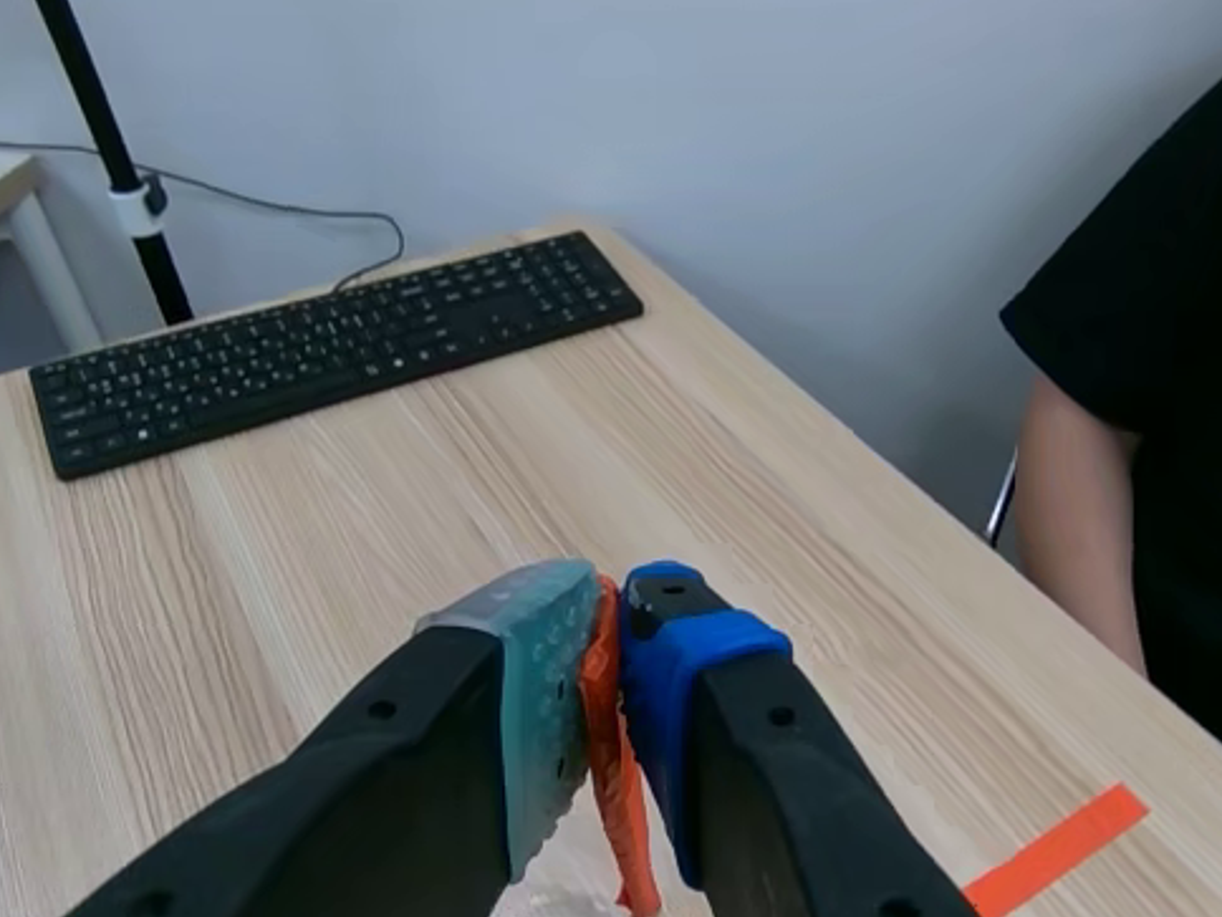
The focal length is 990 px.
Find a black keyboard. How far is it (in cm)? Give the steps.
Pixel: (140, 400)
Endpoints: (44, 425), (618, 273)
Size in pixels = √((618 − 44)² + (425 − 273)²) = 594 px
Actual size ≈ 41.9 cm
Distance = focal length × actual size / size in pixels = 990 × 41.9 / 594 = 69.8 cm
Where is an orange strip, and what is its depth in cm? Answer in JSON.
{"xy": [998, 893], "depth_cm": 45.6}
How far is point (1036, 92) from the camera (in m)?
0.76
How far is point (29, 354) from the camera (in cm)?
104.0
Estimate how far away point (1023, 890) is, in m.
0.46
